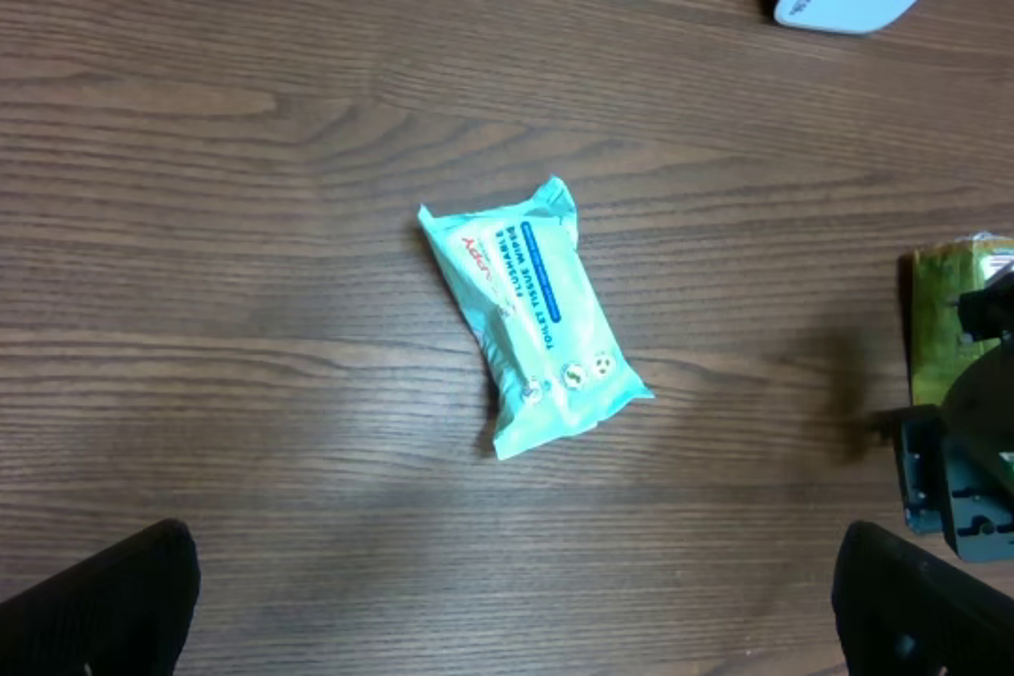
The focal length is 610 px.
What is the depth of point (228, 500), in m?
0.274
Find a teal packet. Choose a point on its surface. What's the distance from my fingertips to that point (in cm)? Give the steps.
Where the fingertips would meet: pixel (499, 556), depth ≈ 9.5 cm
Teal packet: pixel (568, 382), depth ≈ 28.6 cm
Ahead = object depth - fingertip depth = 28.6 - 9.5 = 19.1 cm
Right of the fingertips ≈ 3.0 cm
Down from the fingertips ≈ -1.4 cm
Distance = √(ahead² + right² + down²) = √(19.1² + 3.0² + (-1.4)²) = 19.4 cm
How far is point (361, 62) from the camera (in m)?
0.314
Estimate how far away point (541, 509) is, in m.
0.307
